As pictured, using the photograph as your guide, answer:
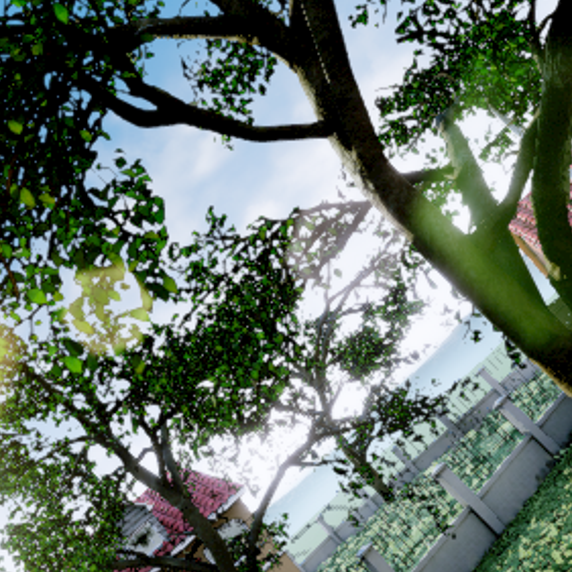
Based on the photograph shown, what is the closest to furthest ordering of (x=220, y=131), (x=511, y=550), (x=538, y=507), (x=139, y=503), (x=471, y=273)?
(x=471, y=273), (x=220, y=131), (x=511, y=550), (x=538, y=507), (x=139, y=503)

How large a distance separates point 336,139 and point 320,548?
43359 millimetres

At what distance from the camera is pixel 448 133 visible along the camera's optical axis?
812 centimetres

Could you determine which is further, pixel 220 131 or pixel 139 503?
pixel 139 503

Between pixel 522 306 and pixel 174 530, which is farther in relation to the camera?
pixel 174 530

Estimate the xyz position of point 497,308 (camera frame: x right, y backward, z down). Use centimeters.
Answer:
(174, -577, 18)

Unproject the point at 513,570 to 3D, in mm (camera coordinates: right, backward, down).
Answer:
(5618, -17362, 7204)

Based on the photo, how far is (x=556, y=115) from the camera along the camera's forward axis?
375 cm

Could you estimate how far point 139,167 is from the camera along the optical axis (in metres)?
5.23

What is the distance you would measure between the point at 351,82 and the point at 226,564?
12.4 metres

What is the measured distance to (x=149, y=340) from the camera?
13.6 feet

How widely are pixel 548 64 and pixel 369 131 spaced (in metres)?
2.57

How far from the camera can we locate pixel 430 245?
5872 millimetres

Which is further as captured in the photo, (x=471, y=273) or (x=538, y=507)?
(x=538, y=507)

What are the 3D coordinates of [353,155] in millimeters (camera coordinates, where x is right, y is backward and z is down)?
(576, -6134, -1209)

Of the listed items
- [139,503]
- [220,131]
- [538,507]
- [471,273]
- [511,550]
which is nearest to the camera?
[471,273]

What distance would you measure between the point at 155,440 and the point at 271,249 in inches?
333

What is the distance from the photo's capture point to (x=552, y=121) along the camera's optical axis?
3.80 metres

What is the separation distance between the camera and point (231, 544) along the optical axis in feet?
56.5

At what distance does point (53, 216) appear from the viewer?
4.03 meters

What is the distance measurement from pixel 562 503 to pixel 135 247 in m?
17.6

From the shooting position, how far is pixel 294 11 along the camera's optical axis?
678 cm

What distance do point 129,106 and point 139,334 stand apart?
3008 millimetres
